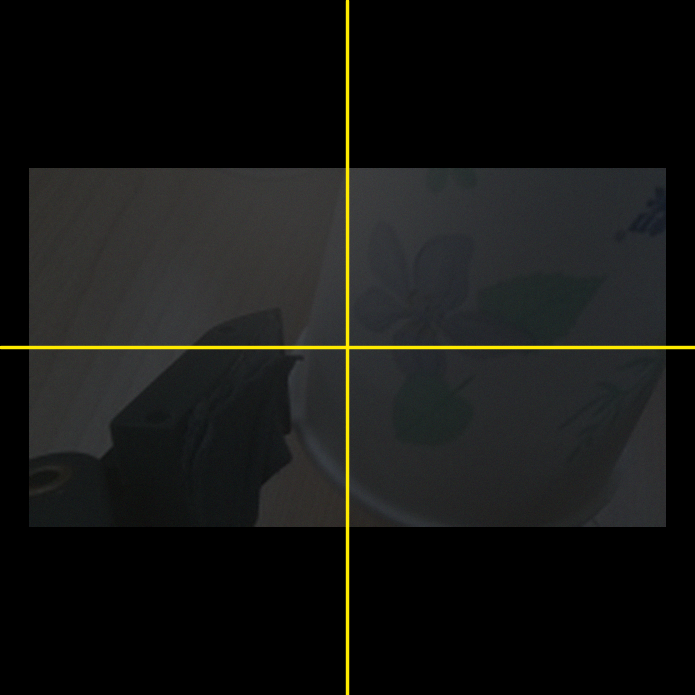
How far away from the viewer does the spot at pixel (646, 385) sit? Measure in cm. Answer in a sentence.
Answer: The distance from the camera to the spot at pixel (646, 385) comes out to 9.7 cm.
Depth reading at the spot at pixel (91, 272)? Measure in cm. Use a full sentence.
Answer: Looking through the camera, the spot at pixel (91, 272) is about 21.2 cm away.
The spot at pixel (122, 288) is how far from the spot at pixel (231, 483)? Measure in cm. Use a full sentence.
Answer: A straight line from the spot at pixel (231, 483) to the spot at pixel (122, 288) would be 14.1 cm long.
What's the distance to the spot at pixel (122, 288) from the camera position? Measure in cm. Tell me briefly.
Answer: The depth of the spot at pixel (122, 288) is 21.1 cm.
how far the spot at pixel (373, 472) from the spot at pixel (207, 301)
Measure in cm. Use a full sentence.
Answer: The spot at pixel (373, 472) and the spot at pixel (207, 301) sit about 12.0 cm from each other.
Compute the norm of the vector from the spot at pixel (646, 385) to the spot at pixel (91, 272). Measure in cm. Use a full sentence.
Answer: A straight line from the spot at pixel (646, 385) to the spot at pixel (91, 272) would be 18.5 cm long.
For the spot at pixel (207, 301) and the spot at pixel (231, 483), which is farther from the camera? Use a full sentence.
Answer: Between the spot at pixel (231, 483) and the spot at pixel (207, 301), the one that lies farther from the camera is the spot at pixel (207, 301).
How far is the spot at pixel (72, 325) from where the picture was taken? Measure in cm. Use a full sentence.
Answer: From the viewpoint of this photo, the spot at pixel (72, 325) is 20.2 cm away.
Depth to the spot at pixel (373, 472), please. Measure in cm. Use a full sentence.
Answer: In this image, the depth of the spot at pixel (373, 472) is roughly 11.3 cm.
